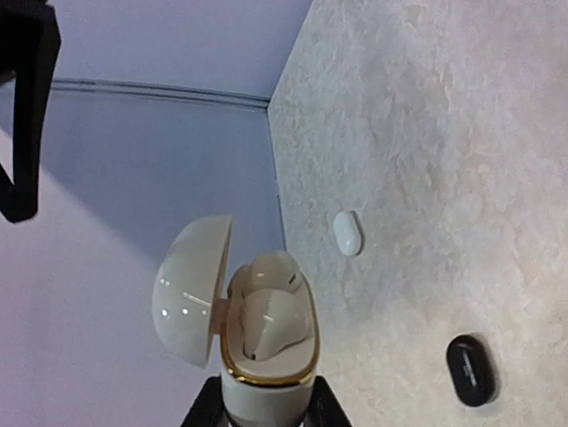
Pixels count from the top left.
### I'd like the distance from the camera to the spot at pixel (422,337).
35.5 centimeters

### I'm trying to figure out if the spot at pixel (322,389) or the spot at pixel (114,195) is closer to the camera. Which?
The spot at pixel (322,389)

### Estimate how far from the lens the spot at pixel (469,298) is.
30.0 centimeters

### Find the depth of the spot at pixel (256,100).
99.4 centimeters

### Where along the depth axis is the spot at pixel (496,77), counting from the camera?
27.4 centimeters

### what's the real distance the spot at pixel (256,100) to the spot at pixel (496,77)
79.4 centimeters

